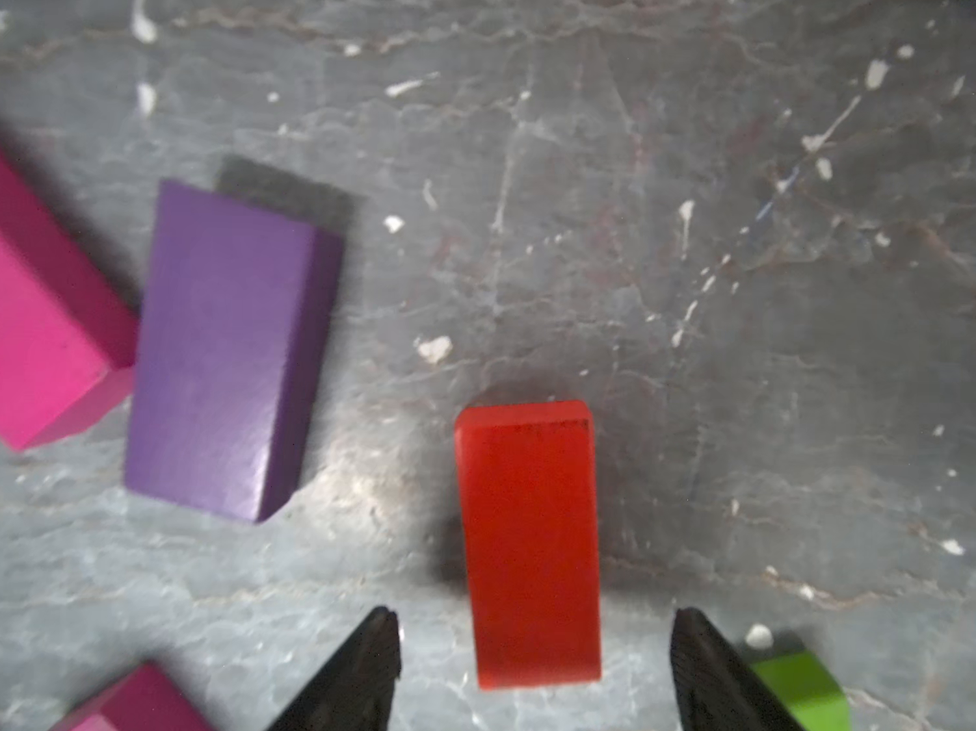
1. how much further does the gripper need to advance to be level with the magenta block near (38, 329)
1.8cm ahead.
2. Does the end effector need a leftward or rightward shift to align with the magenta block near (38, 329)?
Should be left.
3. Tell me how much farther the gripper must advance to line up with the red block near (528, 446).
1.1cm in the pointing direction.
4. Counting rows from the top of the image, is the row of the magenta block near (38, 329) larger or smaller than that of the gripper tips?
The row number is smaller for the magenta block near (38, 329).
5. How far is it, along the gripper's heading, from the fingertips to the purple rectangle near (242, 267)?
2.3cm.
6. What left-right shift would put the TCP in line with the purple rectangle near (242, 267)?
Something like 6.0cm left.
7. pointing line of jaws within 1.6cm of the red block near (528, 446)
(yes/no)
no
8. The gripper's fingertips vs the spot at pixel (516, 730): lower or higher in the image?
The gripper's fingertips are higher in the image.
